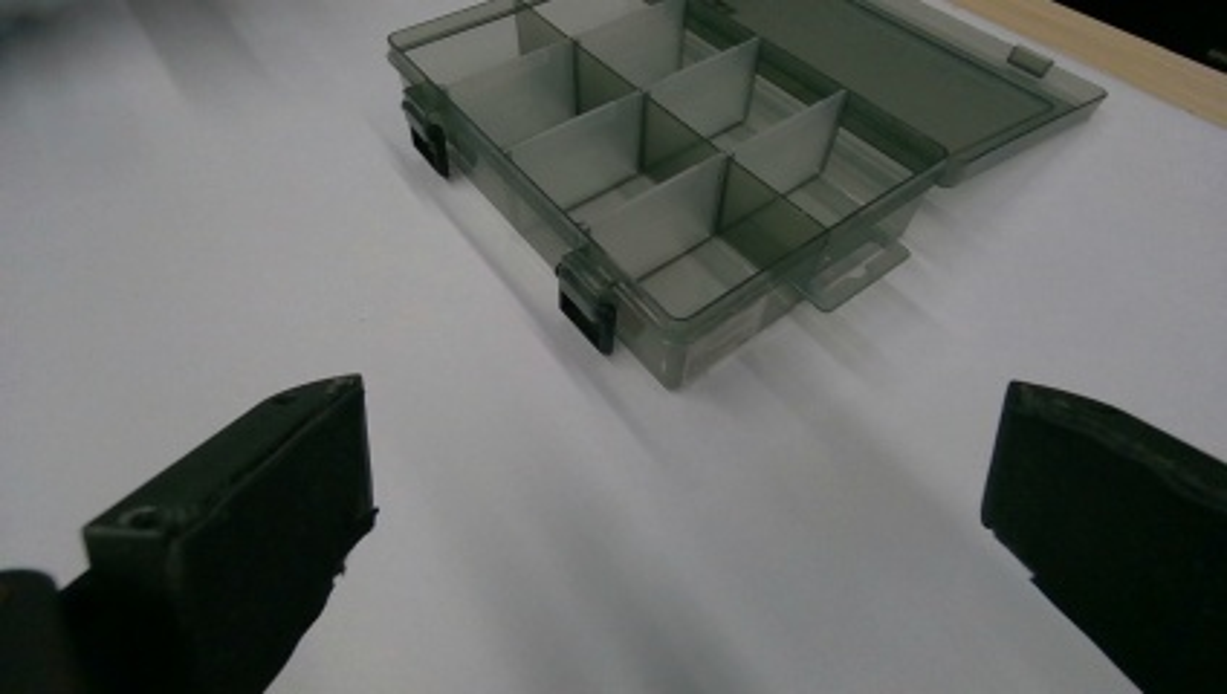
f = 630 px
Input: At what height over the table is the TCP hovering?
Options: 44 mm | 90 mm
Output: 90 mm
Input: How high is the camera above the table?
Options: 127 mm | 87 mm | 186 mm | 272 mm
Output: 186 mm
